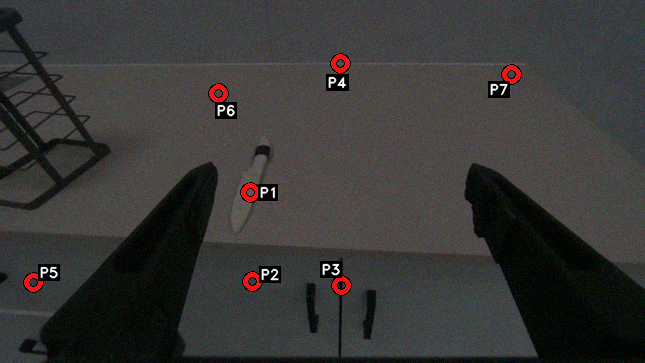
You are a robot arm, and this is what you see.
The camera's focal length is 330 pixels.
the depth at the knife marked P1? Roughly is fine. 413 millimeters.
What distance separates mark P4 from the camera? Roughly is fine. 709 millimeters.
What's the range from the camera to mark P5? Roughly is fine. 523 millimeters.
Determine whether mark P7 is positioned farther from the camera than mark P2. Yes.
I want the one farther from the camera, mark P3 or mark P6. Mark P6.
